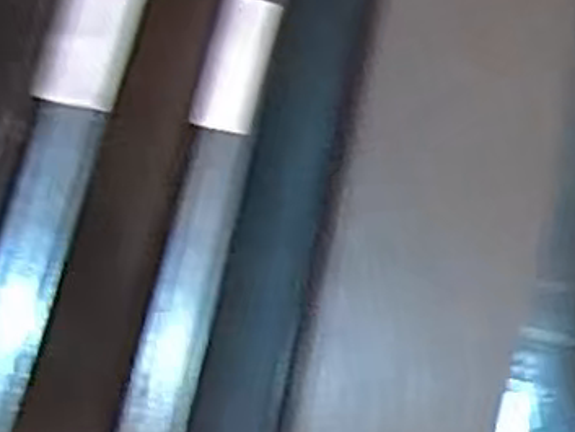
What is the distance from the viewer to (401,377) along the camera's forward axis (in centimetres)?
44.4

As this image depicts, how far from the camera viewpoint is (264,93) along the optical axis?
0.469m

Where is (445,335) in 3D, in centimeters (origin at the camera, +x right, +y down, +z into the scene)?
(6.8, 5.1, 44.9)

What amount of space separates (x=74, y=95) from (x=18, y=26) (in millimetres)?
45

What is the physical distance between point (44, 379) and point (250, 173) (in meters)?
0.120

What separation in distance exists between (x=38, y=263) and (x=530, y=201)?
21.0cm

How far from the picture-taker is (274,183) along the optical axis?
0.462 m

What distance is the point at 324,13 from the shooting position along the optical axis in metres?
0.485

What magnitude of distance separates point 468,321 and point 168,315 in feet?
0.415

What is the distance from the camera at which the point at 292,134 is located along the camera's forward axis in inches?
18.41

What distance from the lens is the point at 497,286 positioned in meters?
0.454

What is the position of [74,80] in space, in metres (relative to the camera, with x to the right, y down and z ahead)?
(-0.092, -0.059, 0.476)

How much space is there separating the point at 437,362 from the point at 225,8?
183mm

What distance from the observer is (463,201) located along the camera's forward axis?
46.6 centimetres

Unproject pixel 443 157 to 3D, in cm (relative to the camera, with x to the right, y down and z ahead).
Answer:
(7.0, -2.6, 47.0)

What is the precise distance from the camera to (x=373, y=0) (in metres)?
0.485

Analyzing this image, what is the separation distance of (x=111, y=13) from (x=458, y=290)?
0.197m

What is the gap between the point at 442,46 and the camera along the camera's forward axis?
48.1 cm
